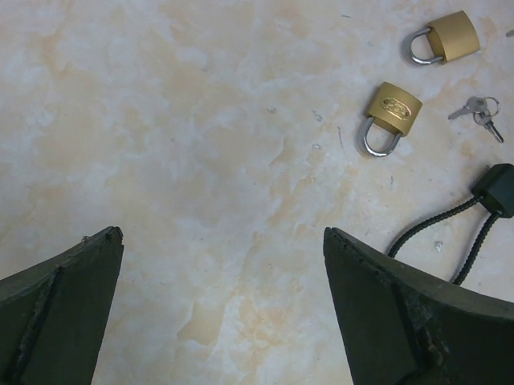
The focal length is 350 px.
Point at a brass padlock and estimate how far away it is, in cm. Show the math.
Location: (394, 108)
Opposite edges: (371, 154), (403, 90)
Size in pixels = √((403 − 371)² + (154 − 90)²) = 72 px
Physical size ≈ 5.7 cm
Depth = focal length × physical size ÷ size in pixels = 350 × 5.7 ÷ 72 = 27.7 cm
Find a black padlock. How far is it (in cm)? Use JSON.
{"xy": [503, 188], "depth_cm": 26.8}
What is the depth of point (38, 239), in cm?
26.2
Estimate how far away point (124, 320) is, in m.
0.262
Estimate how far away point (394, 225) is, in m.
0.280
